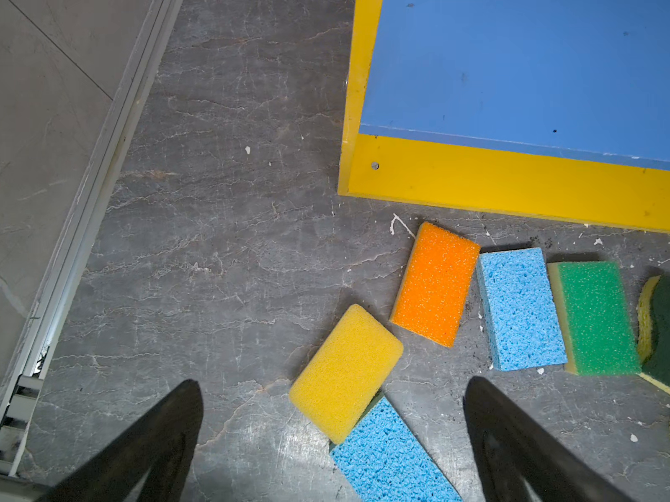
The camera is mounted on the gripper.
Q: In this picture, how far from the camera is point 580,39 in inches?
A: I'd say 8.9 in.
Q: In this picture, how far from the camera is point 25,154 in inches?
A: I'd say 12.6 in.
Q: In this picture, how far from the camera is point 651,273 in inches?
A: I'd say 13.6 in.
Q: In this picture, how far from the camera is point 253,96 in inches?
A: I'd say 14.5 in.
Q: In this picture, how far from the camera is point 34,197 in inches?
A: I'd say 13.4 in.
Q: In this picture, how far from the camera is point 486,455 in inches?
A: I'd say 3.4 in.
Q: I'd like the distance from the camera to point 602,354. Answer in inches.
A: Looks like 12.1 in.
